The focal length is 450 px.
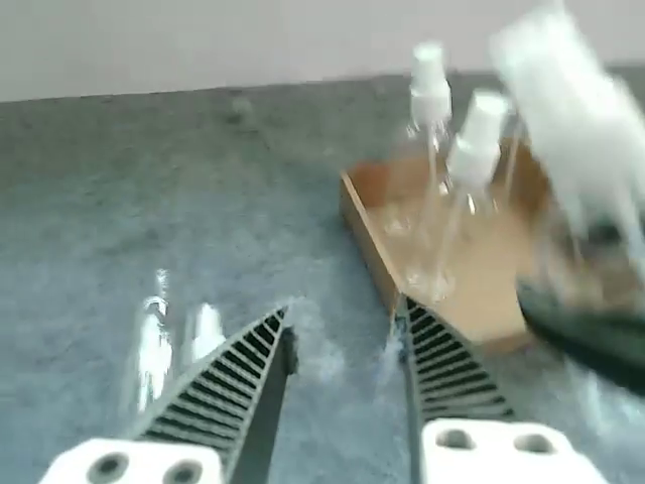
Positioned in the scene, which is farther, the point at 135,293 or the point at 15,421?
the point at 135,293

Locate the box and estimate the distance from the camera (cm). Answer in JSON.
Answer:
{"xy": [367, 232], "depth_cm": 30.6}

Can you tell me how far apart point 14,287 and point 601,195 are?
35.8 centimetres

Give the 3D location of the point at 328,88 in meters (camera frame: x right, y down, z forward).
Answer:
(0.006, -0.158, 0.470)

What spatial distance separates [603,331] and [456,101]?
0.39 meters

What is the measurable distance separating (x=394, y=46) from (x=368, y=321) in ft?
1.00

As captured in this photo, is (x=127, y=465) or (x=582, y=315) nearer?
(x=127, y=465)

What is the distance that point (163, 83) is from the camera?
465mm

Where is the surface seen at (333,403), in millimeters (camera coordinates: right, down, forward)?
(7, 96, 272)

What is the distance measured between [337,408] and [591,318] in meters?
0.18

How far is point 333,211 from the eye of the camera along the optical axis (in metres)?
0.36

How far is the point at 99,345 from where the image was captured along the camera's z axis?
29.5 centimetres

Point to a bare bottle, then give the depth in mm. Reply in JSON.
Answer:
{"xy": [151, 342], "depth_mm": 296}

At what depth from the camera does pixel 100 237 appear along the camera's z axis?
0.35m

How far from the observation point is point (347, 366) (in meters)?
0.29

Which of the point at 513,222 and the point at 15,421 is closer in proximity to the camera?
the point at 15,421

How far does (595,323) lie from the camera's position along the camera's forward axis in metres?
0.11

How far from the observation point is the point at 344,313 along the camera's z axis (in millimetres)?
308

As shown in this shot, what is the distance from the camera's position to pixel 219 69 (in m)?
0.46
